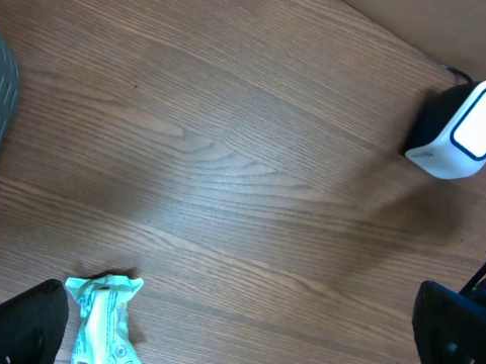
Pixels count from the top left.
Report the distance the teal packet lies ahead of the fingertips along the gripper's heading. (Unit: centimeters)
18.3
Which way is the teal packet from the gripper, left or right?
left
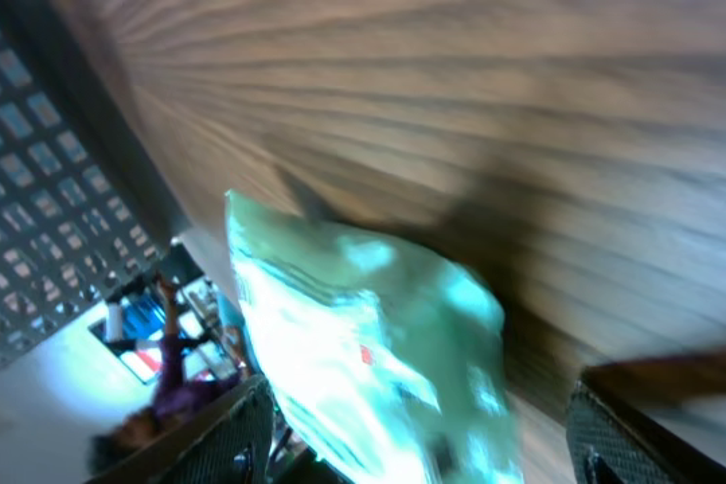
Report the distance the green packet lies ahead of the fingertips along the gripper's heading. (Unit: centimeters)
0.7
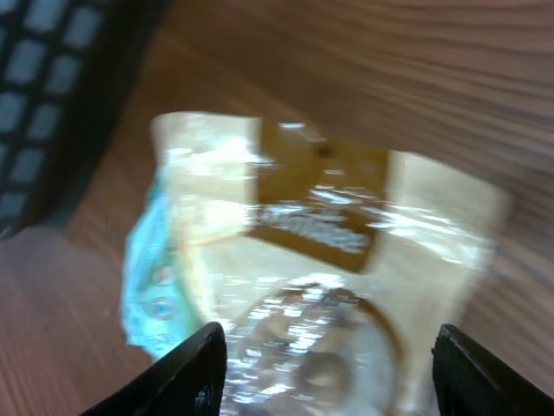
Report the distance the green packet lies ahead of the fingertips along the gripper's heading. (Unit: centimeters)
8.1
